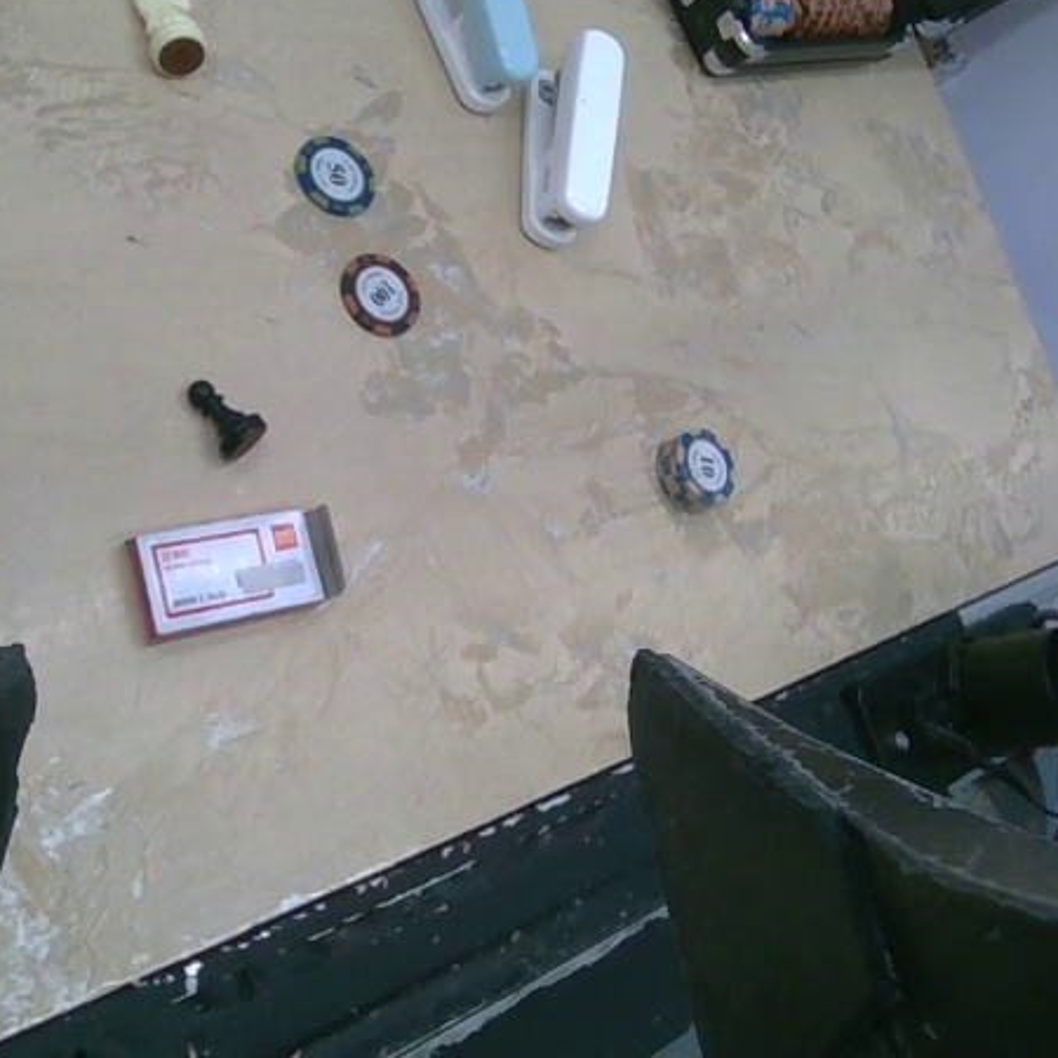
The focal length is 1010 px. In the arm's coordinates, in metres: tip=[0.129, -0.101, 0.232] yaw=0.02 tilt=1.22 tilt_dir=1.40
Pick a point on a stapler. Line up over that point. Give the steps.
Stapler: pixel (480, 12)
Spot straight below the gripper: (40, 768)
Offset right in the image: about 0.162 m
Offset up in the image: about 0.361 m
Image right, in the arm's axes = (cos(yaw), sin(yaw)) = (cos(0.02), sin(0.02)) = (1.000, 0.020)
Image up, in the arm's axes = (-sin(yaw), cos(yaw)) = (-0.020, 1.000)
Move = offset right * image right + offset up * image up = 0.162 * (1.000, 0.020) + 0.361 * (-0.020, 1.000) = (0.155, 0.364) m
Goal = tip + move = (0.129, -0.101) + (0.155, 0.364) = (0.284, 0.263) m
Distance to move = sqrt(0.155^2 + 0.364^2) = 0.396 m
Lined up before the move (within 0.02 m)? 0.396 >= 0.02, so no
